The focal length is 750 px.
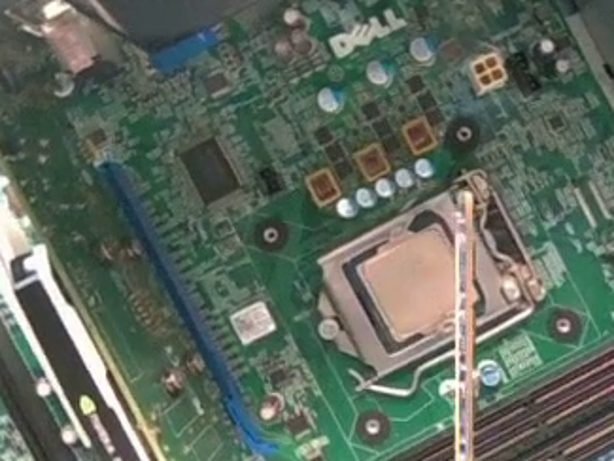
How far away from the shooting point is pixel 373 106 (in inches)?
10.09

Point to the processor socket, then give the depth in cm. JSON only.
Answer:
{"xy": [395, 286], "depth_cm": 25.2}

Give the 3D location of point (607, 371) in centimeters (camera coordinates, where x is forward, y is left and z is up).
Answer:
(24.4, -10.2, -4.8)

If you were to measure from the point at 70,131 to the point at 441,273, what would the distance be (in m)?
0.127

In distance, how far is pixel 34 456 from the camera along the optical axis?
0.265 metres

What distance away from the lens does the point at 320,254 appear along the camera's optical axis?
26.1 cm

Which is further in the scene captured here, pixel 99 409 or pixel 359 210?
pixel 359 210

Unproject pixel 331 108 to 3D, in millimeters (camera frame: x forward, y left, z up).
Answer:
(251, -9, 41)

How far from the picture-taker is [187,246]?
0.875 ft

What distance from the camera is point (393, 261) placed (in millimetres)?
252

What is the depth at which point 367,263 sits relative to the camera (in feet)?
0.832

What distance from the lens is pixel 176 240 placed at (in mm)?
267

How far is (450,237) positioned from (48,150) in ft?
0.420

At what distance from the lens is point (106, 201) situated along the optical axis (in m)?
0.246

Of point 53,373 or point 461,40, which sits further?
point 461,40

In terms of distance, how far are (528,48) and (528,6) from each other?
0.015 metres

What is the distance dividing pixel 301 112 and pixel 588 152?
10.0 cm
